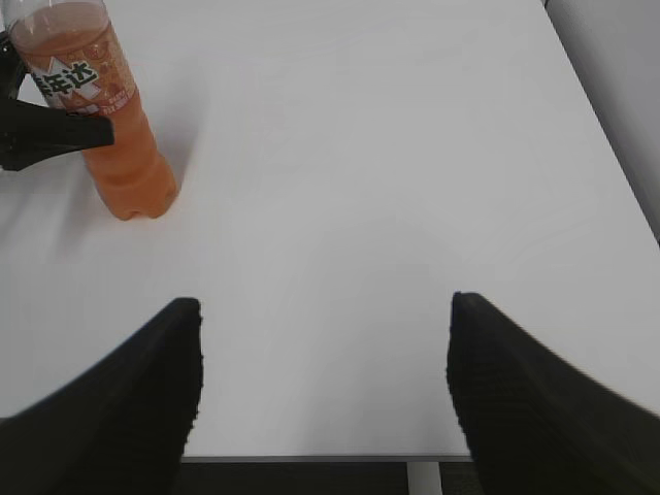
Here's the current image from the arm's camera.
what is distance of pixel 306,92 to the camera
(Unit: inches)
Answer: About 22.1 inches.
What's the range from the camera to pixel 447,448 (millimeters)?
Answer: About 340 millimeters.
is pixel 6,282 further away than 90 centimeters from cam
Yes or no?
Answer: No.
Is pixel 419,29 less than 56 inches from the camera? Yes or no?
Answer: Yes.
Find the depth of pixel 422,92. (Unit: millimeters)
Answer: About 559 millimeters.
